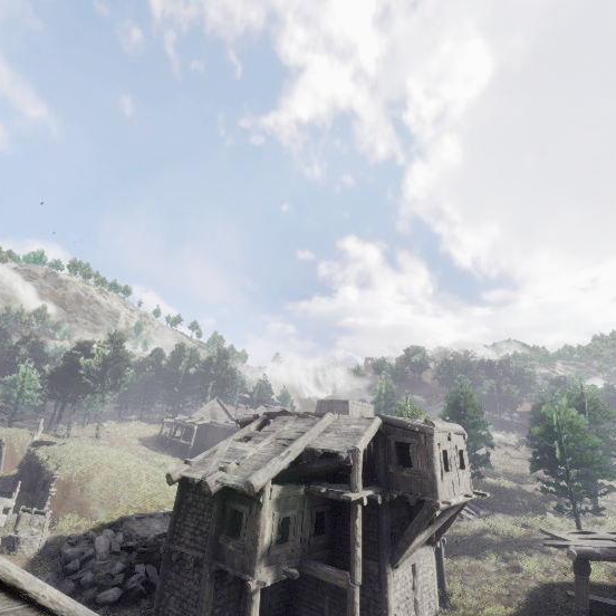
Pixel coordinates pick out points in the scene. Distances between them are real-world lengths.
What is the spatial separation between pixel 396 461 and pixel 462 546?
1444cm

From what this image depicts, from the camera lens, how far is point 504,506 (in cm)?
3205

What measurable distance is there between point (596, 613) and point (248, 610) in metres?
17.1

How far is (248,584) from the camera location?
11652mm

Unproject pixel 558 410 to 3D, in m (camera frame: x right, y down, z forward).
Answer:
(18.33, 7.73, 27.06)

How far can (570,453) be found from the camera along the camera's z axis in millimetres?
25786

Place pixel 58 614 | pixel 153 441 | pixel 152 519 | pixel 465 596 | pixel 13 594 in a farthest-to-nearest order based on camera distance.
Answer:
pixel 153 441, pixel 152 519, pixel 465 596, pixel 58 614, pixel 13 594

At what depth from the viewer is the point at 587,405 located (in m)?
34.6

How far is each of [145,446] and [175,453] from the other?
4.79m

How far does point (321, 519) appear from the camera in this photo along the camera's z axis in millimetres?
15423

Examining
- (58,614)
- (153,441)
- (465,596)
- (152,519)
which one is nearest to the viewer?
(58,614)

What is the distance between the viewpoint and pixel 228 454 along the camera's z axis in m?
16.0

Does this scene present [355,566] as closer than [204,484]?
Yes

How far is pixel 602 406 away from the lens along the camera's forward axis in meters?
34.1

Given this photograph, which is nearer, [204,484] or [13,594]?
[13,594]

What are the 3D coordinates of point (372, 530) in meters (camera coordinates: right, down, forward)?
(2.63, 9.42, 14.70)

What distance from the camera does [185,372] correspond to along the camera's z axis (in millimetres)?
66453

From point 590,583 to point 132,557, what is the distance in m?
25.1

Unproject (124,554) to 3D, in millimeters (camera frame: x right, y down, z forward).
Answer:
(-10188, 13718, 18589)

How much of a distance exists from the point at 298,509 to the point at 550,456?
21952mm

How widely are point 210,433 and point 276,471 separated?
36407mm

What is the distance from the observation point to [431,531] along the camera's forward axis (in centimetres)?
1532

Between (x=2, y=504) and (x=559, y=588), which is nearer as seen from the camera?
(x=2, y=504)
